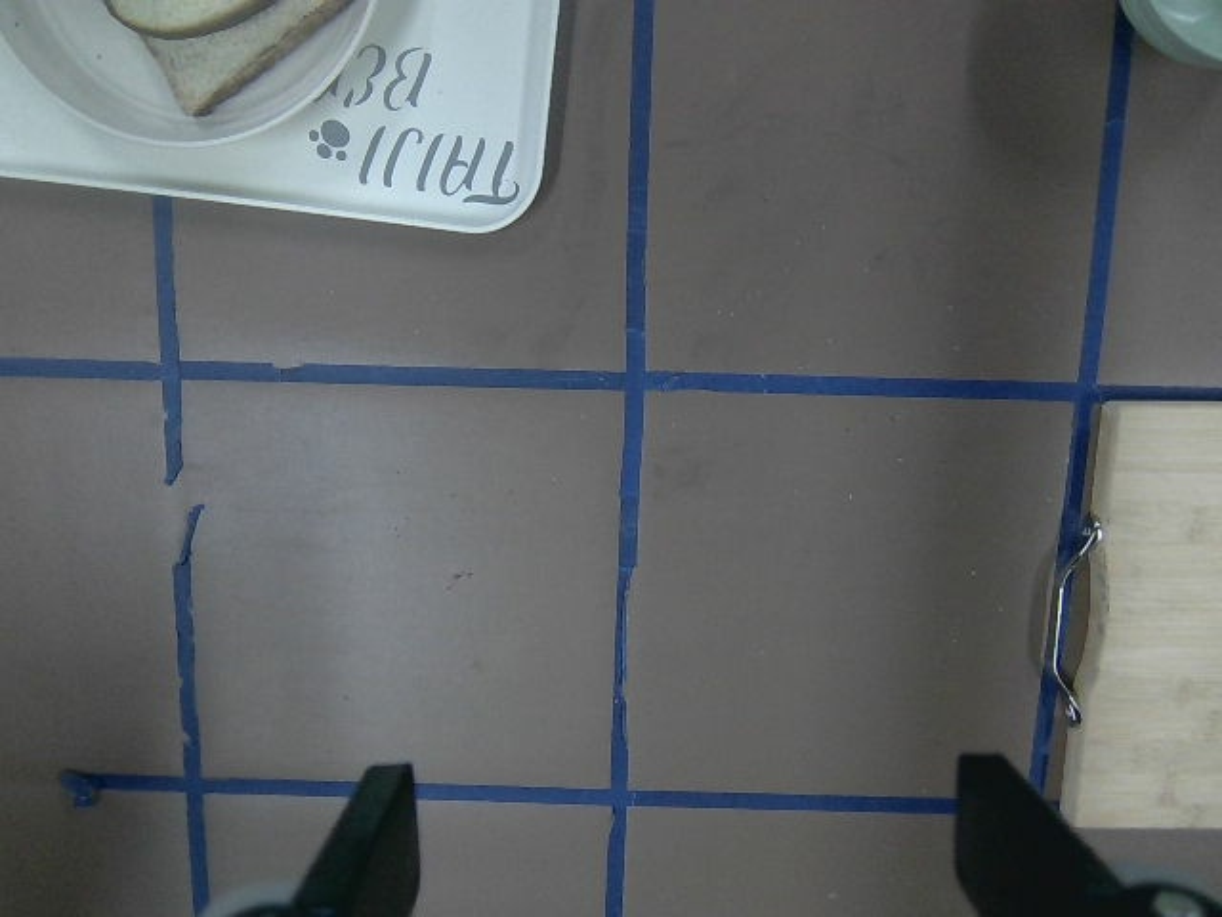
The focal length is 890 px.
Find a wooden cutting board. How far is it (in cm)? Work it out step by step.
Position in the image: (1142, 755)
Opposite edges: (1141, 404), (1141, 826)
Size in pixels = 826 − 404 = 422 px
Physical size ≈ 23.6 cm
Distance = focal length × physical size ÷ size in pixels = 890 × 23.6 ÷ 422 = 49.8 cm
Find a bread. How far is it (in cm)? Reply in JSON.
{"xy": [205, 67], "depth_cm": 43.6}
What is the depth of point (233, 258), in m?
0.46
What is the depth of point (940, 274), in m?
0.45
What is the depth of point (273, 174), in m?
0.45
